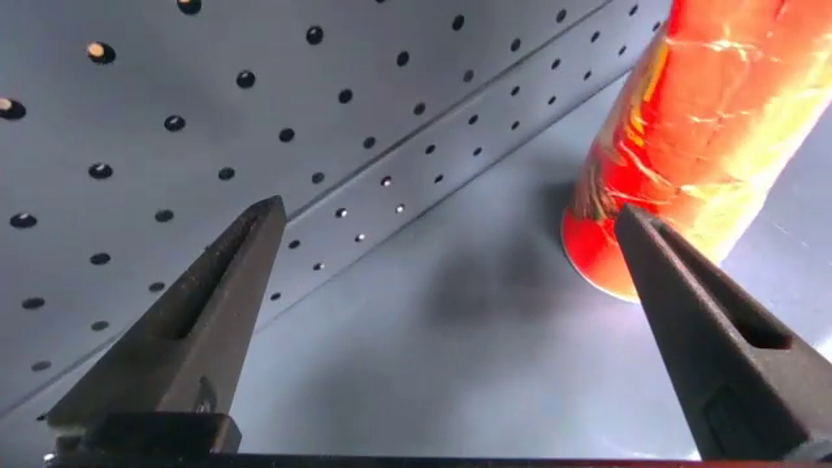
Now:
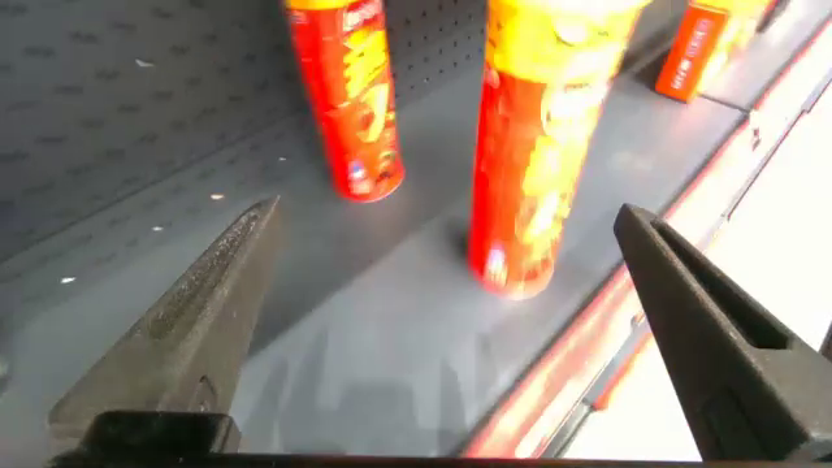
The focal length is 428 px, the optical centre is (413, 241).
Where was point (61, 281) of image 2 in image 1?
hidden
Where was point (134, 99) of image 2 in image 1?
[200, 103]
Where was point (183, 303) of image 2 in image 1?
on the gripper
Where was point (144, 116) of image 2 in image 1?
[229, 133]
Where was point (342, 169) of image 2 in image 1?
hidden
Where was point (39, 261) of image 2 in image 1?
hidden
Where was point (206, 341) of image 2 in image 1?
on the gripper
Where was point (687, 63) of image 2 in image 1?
out of view
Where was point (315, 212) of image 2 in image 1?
[551, 287]
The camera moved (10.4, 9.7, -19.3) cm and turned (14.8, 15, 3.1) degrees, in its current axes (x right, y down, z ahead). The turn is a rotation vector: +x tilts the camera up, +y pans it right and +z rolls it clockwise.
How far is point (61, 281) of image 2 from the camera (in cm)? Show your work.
Match in image 1: hidden, so can't triangulate
Depth: about 31.9 cm
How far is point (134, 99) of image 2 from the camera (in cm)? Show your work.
Match in image 1: (200, 103)
Lens distortion: small
With the camera's turn undone = (200, 103) rotated by (-14.8, -15, -3.1) degrees = (46, 220)
Parallax in y = 220 - 99 = 121 px
Pixels from centre = 220 - 241 = -21 px
Depth = (focal length * move down - pixels from centre * move ahead) / parallax = (428 * 9.7 - (-21) * (-19.3)) / 121 = (4151.6 - 405.3) / 121 = 3746.3 / 121 = 31.0 cm
